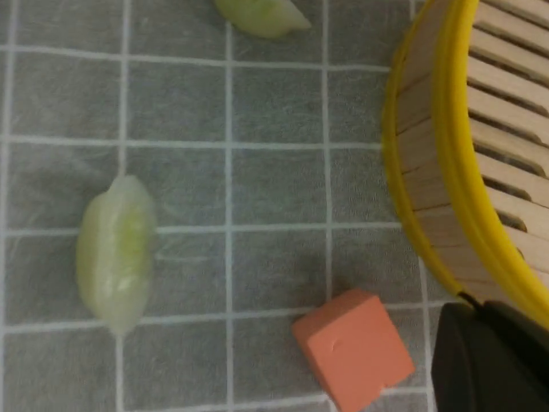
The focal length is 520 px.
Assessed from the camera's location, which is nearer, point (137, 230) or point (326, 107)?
point (137, 230)

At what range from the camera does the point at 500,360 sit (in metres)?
0.092

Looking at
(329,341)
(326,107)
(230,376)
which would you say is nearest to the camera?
(329,341)

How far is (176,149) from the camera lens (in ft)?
0.809

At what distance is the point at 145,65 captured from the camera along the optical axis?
0.814 feet

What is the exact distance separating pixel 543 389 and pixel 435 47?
172 millimetres

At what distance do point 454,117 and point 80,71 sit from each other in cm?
16.7

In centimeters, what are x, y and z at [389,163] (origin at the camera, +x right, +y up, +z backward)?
(5.8, 2.2, -26.1)

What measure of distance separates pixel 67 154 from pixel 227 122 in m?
0.075

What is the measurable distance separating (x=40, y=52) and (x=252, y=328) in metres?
0.161

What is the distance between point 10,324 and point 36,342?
0.044 ft

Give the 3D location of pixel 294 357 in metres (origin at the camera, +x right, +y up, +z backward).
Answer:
(0.010, -0.073, -0.246)

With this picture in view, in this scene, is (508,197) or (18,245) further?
(508,197)

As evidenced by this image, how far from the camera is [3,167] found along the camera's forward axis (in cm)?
22.8

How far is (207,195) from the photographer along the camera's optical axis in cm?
24.7

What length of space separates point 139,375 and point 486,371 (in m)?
0.179

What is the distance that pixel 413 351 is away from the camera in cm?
25.9

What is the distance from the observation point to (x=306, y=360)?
247 mm

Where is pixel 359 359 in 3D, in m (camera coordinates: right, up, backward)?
(0.036, -0.064, -0.217)

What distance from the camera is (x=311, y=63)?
0.265m

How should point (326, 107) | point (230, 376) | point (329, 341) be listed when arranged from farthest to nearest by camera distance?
point (326, 107)
point (230, 376)
point (329, 341)

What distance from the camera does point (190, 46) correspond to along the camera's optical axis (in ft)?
0.832
